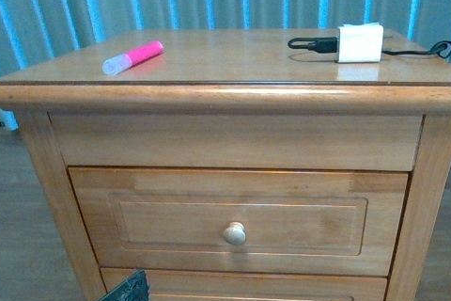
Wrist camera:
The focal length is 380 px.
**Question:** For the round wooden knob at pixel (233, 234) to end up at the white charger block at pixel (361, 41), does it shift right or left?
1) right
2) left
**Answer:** 1)

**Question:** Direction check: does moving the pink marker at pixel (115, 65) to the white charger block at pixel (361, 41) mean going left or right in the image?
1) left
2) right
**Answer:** 2)

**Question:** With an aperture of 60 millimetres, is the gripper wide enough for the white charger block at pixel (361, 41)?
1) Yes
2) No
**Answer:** 1)

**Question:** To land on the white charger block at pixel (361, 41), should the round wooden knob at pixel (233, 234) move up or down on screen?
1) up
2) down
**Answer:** 1)

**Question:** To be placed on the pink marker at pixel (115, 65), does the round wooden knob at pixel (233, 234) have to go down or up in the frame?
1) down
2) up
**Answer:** 2)

